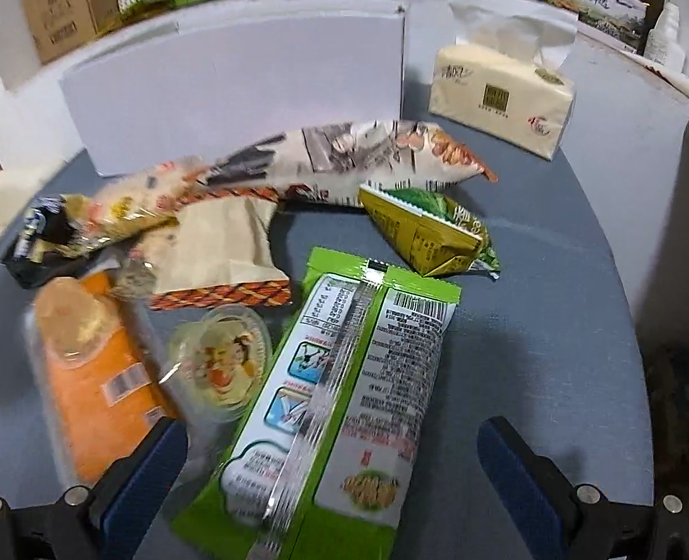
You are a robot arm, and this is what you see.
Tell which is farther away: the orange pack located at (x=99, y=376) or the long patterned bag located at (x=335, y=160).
The long patterned bag
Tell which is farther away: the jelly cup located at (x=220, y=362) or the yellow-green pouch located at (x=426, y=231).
The yellow-green pouch
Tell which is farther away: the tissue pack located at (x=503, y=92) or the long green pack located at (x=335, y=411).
The tissue pack
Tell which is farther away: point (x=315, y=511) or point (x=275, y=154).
Point (x=275, y=154)
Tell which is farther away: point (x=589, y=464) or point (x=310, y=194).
Point (x=310, y=194)
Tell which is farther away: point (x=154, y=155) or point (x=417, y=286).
Point (x=154, y=155)
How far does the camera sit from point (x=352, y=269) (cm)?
17.4 cm
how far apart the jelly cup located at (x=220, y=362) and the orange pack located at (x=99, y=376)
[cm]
6.9 cm
